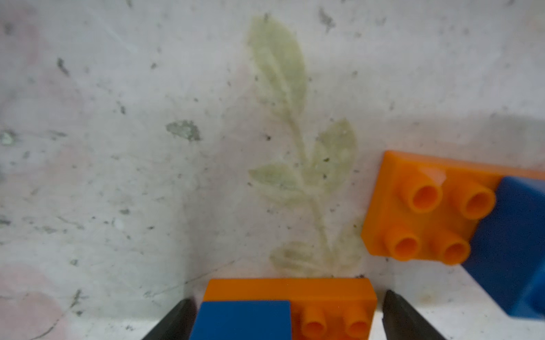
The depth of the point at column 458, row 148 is 2.8 in.
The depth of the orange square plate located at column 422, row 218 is 2.6 in.
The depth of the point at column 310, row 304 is 3.2 in.
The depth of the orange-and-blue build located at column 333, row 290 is 3.3 in.
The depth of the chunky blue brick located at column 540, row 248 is 2.0 in.
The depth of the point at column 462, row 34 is 2.4 in.
